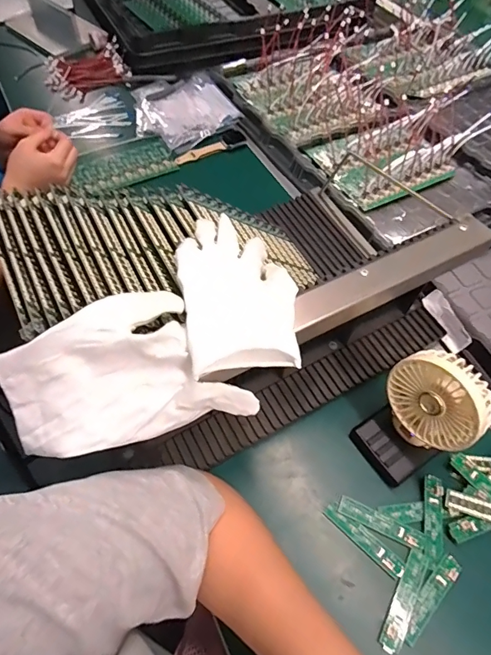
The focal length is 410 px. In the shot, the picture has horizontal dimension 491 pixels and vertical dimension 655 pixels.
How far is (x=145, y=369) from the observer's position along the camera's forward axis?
0.962ft

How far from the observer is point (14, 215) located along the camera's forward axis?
0.34 m

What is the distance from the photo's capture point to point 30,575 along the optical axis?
171 mm

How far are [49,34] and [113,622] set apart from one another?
3.604 ft

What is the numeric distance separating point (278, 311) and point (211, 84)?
2.075 feet

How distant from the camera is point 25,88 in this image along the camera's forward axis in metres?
0.80

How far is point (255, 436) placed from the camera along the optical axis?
42.7 centimetres

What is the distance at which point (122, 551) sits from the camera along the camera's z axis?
230mm

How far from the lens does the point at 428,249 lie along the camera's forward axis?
1.237ft

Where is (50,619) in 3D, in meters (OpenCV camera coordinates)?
(-0.080, 0.120, 0.168)

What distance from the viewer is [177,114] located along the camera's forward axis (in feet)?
2.41

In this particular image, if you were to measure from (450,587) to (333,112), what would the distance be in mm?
710

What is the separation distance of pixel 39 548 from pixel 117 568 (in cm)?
5.8

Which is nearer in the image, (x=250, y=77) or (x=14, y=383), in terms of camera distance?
(x=14, y=383)

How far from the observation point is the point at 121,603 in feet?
0.73

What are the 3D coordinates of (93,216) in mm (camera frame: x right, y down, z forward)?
(-134, -97, 361)

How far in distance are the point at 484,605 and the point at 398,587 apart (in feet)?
0.24

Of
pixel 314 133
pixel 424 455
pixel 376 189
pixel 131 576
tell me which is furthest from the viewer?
pixel 314 133

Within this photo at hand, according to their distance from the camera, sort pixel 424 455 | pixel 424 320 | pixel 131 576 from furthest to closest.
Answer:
pixel 424 320
pixel 424 455
pixel 131 576

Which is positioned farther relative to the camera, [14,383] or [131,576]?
[14,383]

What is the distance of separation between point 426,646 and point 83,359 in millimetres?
370

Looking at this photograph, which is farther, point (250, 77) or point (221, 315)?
point (250, 77)

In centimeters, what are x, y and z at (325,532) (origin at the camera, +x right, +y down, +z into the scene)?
(7.8, 19.9, 40.1)
